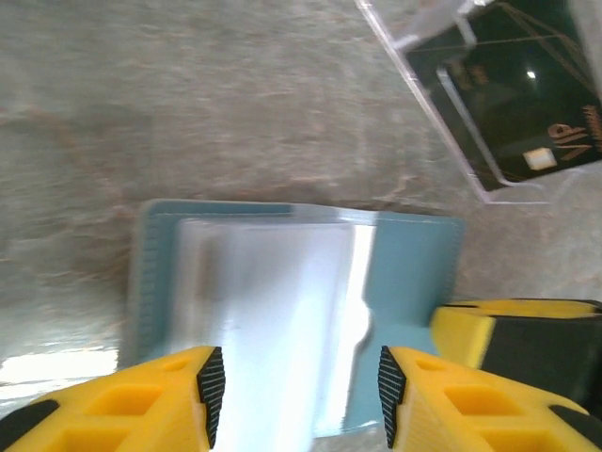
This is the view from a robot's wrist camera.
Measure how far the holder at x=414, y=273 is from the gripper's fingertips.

9.9 centimetres

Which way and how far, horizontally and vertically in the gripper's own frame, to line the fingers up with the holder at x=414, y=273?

5.4 centimetres right, then 2.4 centimetres down

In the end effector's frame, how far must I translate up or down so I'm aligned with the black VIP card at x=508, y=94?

5.6 centimetres up

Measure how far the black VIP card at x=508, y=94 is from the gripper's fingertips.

13.4 centimetres

